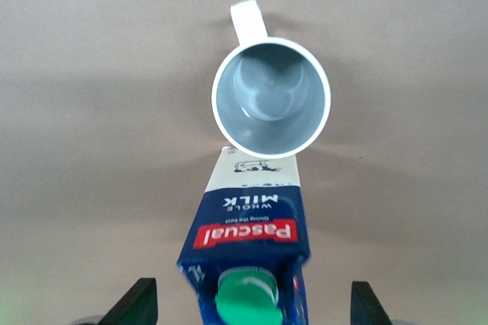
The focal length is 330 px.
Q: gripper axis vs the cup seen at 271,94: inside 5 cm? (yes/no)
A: No
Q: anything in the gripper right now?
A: no, nothing gripped
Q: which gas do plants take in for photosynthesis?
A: carbon dioxide
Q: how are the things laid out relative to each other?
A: The mug is right next to the top end of the carton, and both are on a plain grayish-brown surface.
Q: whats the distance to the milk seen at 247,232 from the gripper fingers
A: Roughly 3.3 cm
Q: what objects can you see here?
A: A white mug and a blue and white milk carton with a green cap, plus the dark gripper tips at the bottom edge.
